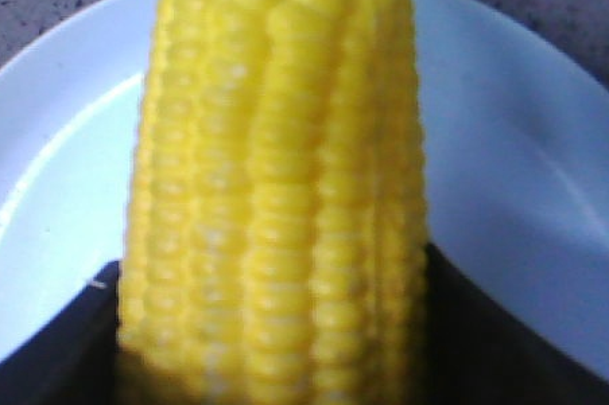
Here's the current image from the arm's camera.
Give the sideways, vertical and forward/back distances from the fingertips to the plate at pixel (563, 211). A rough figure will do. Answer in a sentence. The plate is 6 cm right, 0 cm up and 3 cm forward.
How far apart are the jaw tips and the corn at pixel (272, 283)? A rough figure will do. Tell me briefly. Looks like 3 cm.
